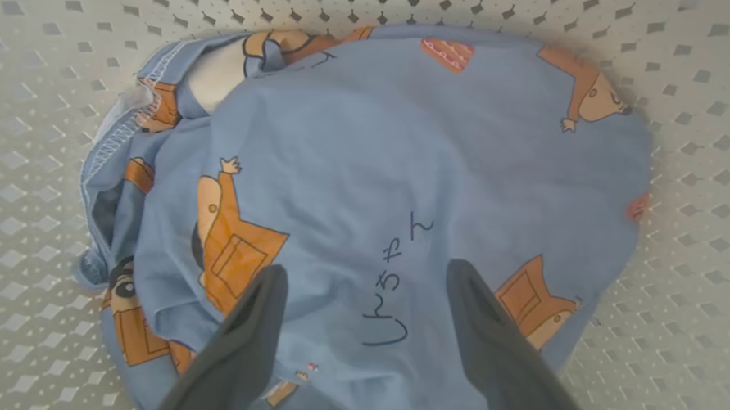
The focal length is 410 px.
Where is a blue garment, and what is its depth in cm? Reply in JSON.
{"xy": [400, 155], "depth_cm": 13.6}
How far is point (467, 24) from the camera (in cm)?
15.1
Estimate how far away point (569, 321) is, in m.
0.164
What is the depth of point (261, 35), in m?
0.165
